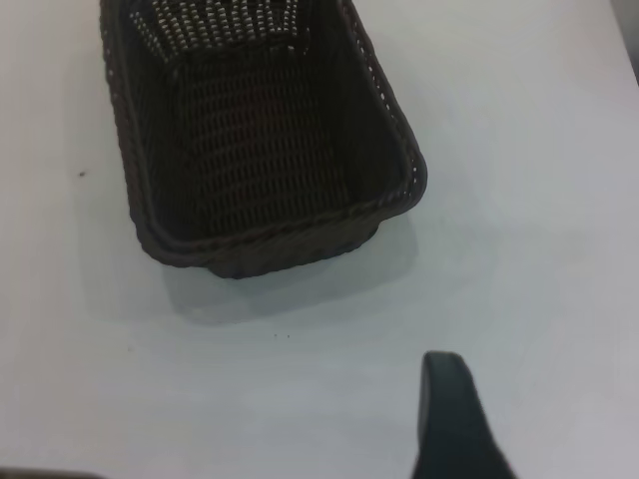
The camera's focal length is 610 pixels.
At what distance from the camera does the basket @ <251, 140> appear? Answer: About 53.2cm
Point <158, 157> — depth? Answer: About 43.3cm
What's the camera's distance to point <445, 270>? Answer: About 47.6cm
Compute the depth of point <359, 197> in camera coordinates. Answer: About 49.3cm
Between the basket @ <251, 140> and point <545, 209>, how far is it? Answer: About 25.6cm
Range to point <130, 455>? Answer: About 40.3cm
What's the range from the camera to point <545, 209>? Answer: About 50.7cm
